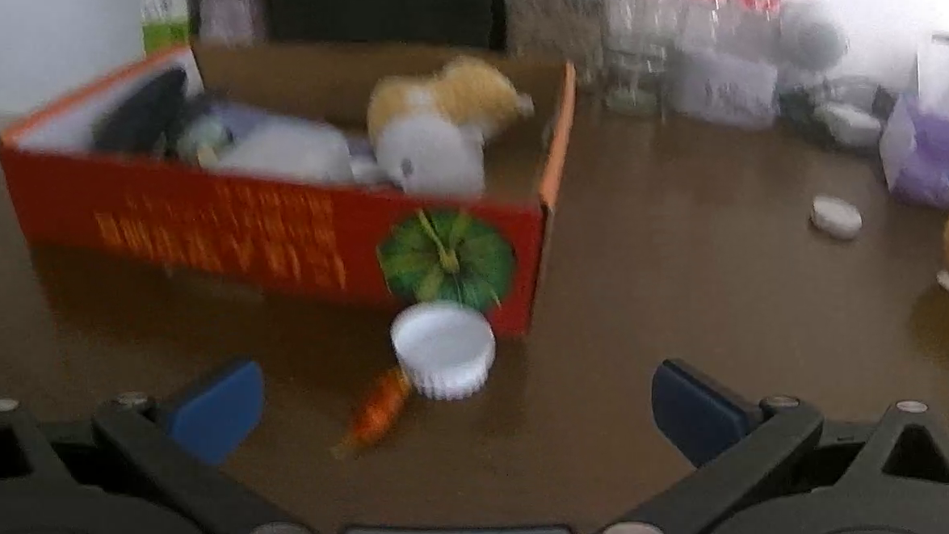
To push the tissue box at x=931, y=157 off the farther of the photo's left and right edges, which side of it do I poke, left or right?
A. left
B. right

B

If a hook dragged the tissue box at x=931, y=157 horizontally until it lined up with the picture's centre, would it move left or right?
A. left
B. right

A

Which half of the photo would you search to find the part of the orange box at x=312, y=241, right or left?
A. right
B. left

B

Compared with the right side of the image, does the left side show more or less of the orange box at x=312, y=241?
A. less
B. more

B

